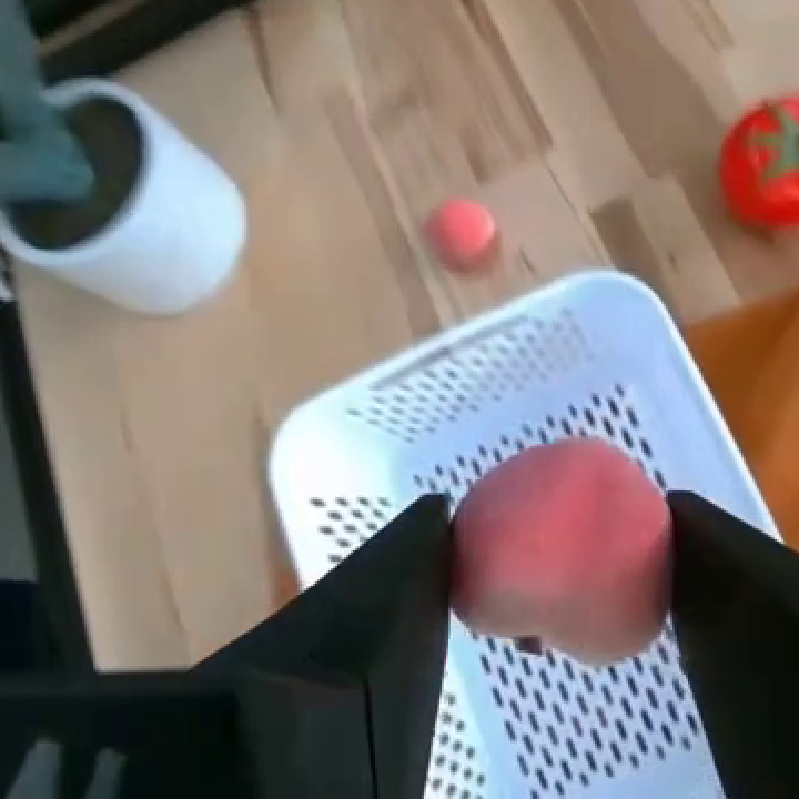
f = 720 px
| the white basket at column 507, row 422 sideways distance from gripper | left: 0.3 inches |
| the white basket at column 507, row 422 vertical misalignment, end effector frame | down: 2.6 inches |
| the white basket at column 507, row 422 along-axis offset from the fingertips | 8.0 inches |
